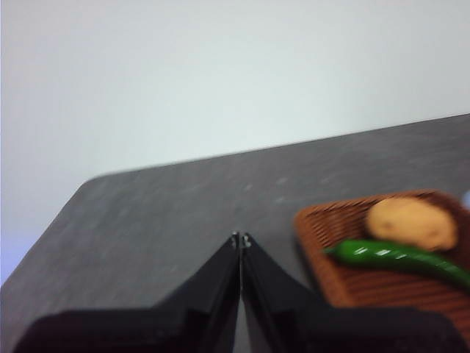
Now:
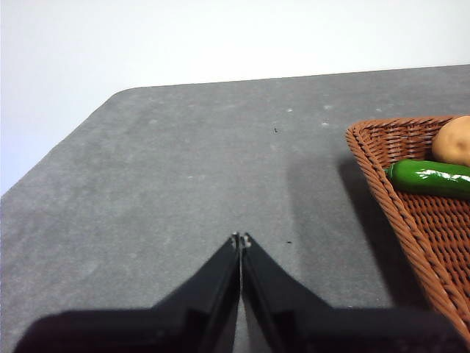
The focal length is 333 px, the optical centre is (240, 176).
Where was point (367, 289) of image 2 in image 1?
out of view
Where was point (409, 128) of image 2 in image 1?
[346, 209]
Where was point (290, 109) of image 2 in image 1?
[249, 186]
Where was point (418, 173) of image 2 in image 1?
[355, 252]
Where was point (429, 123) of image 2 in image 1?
[361, 204]
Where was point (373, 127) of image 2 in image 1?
[317, 212]
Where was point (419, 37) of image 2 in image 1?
[351, 109]
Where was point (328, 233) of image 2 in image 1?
hidden
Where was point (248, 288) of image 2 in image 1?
on the gripper
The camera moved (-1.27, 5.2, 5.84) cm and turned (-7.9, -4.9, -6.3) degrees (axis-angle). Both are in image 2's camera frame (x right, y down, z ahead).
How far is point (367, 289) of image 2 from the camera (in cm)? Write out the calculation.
Match in image 1: out of view, so can't triangulate
Depth: about 25.4 cm
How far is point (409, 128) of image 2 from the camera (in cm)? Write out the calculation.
Match in image 1: (346, 209)
Lens distortion: small
Without the rotation = (346, 209) rotated by (7.9, 4.9, 6.3) degrees = (376, 177)
Parallax in y = 177 - 128 = 49 px
Pixels from centre = 177 - 176 = 1 px
Depth = (focal length * move down - pixels from centre * move ahead) / parallax = (333 * 5.2 - 1 * 5.84) / 49 = (1731.6 - 5.84) / 49 = 1725.76 / 49 = 35.2 cm
